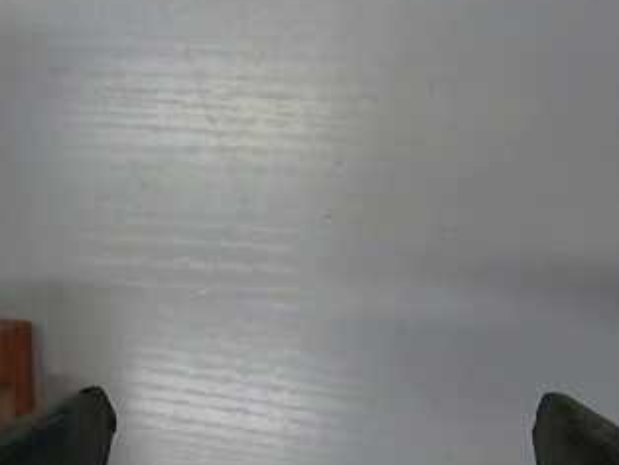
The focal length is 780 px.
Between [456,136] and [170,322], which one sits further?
[170,322]

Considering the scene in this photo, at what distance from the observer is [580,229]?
0.22 meters

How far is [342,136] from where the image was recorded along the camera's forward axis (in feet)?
0.75

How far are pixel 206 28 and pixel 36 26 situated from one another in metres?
0.05

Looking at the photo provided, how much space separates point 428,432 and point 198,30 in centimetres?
13.8

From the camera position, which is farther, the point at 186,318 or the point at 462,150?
the point at 186,318

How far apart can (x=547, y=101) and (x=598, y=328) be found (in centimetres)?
6.6

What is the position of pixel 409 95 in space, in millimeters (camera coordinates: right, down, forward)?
(28, -38, 223)

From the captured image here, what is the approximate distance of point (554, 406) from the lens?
13.3 cm

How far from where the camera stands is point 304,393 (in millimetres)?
240

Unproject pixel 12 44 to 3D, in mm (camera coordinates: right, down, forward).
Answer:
(-90, -56, 245)

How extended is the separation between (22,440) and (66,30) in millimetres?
159

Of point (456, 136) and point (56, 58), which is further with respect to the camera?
point (56, 58)

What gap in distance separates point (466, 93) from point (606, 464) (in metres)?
0.14

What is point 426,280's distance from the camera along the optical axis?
8.97 inches

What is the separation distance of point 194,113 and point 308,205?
44mm

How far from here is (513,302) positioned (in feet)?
0.73

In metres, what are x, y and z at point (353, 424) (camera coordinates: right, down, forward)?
(0.014, 0.060, 0.237)

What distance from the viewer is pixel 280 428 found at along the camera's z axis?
0.24 metres

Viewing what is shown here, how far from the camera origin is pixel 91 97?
24.2cm

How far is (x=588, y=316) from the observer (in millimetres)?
219
